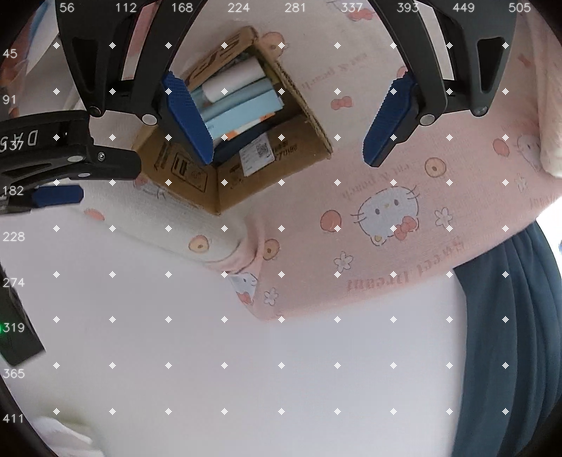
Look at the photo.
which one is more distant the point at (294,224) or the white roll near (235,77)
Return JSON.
{"result": "point at (294,224)"}
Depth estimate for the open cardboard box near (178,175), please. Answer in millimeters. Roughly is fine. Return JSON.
{"result_mm": 403}
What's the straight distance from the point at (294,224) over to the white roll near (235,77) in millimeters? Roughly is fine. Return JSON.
{"result_mm": 482}
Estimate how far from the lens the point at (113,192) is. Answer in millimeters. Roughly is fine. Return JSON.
{"result_mm": 321}
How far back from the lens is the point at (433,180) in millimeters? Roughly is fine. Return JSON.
{"result_mm": 490}
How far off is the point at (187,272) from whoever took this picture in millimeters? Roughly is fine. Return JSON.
{"result_mm": 553}
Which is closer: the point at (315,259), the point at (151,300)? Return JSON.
{"result": "point at (151,300)"}
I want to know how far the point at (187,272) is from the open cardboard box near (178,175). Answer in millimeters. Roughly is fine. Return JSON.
{"result_mm": 285}
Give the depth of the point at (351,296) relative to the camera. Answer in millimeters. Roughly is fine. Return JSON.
{"result_mm": 558}
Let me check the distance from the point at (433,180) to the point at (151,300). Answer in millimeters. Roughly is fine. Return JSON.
{"result_mm": 804}
